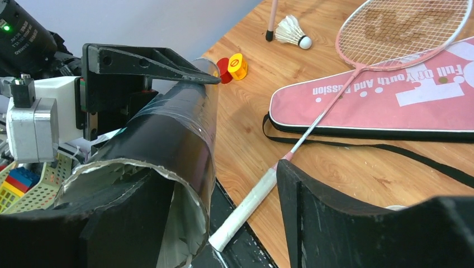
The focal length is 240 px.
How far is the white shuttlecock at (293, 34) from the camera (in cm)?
52.2
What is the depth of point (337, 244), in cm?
6.2
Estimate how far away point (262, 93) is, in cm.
54.9
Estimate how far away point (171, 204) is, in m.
0.129
